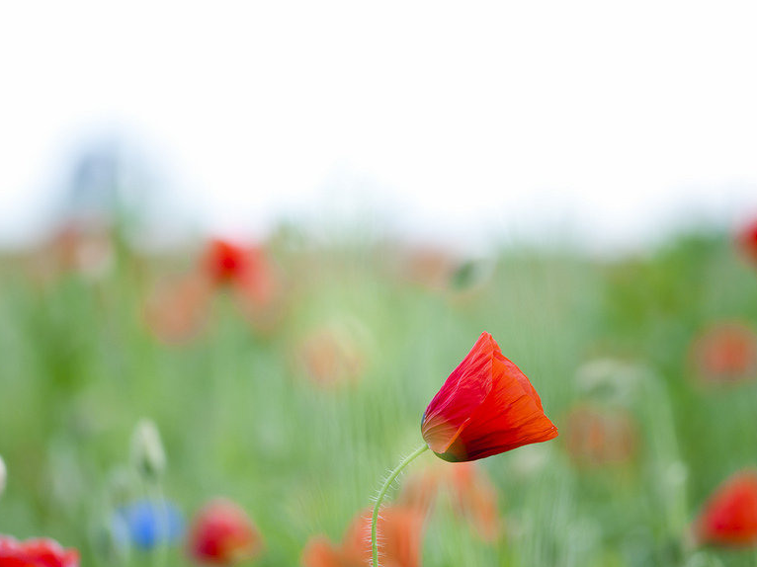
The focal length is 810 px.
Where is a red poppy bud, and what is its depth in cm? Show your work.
Position in the image: (484, 408)
Opposite edges: (426, 442), (531, 383)
Apparent size = sqrt((531 - 426)^2 + (442 - 383)^2) = 120 px
Actual size: about 4.0 cm
Distance from the camera = focal length * actual size / apparent size = 810 * 4.0 / 120 = 27.0 cm
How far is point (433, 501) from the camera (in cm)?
42.3
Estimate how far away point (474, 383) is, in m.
0.270
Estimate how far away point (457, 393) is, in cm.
27.4
